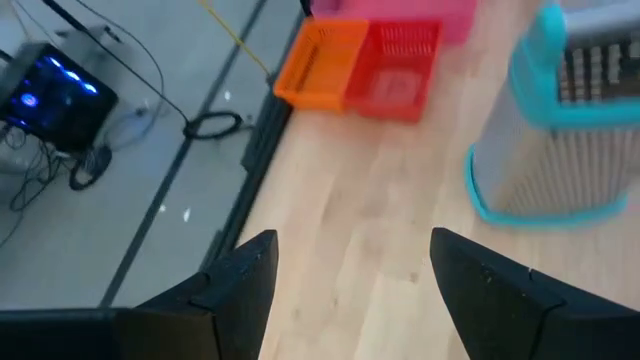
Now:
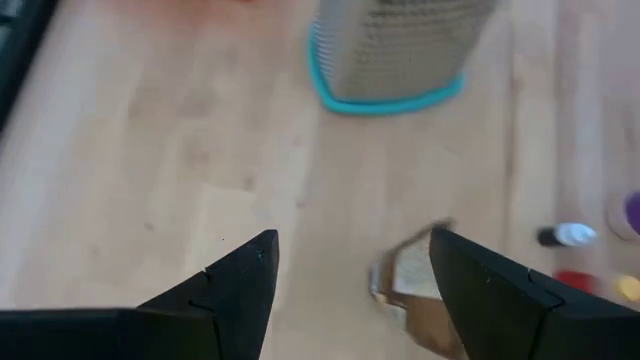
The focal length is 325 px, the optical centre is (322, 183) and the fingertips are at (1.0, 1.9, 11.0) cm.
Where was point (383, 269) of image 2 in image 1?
out of view
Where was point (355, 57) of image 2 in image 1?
[520, 175]
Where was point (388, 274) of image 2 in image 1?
out of view
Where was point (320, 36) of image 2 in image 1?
[480, 157]
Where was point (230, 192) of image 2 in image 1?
[399, 282]
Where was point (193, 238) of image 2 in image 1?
[367, 314]
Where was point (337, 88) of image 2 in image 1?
[494, 202]
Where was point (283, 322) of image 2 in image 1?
out of view
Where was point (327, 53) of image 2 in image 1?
[488, 172]
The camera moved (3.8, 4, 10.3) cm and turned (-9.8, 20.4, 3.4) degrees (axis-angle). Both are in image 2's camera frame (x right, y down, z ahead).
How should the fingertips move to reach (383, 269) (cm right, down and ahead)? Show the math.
Match in image 1: out of view, so can't triangulate
Depth by eye ≈ 26.9 cm
Right of the camera = (x - centre x) × depth / focal length = (383 - 322) × 26.9 / 325 = 5.0 cm
Down from the camera = (y - centre y) × depth / focal length = (269 - 183) × 26.9 / 325 = 7.1 cm
From the fingertips = (right, down, depth) - fingertips = (5.0, 7.1, 26.9) - (1.0, 1.9, 11.0) = (4.0, 5.2, 15.9) cm
Between the fingers? no
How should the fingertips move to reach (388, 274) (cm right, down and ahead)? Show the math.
Match in image 1: out of view, so can't triangulate
Depth by eye ≈ 25.3 cm
Right of the camera = (x - centre x) × depth / focal length = (388 - 322) × 25.3 / 325 = 5.1 cm
Down from the camera = (y - centre y) × depth / focal length = (274 - 183) × 25.3 / 325 = 7.1 cm
From the fingertips = (right, down, depth) - fingertips = (5.1, 7.1, 25.3) - (1.0, 1.9, 11.0) = (4.1, 5.2, 14.3) cm
Between the fingers? no
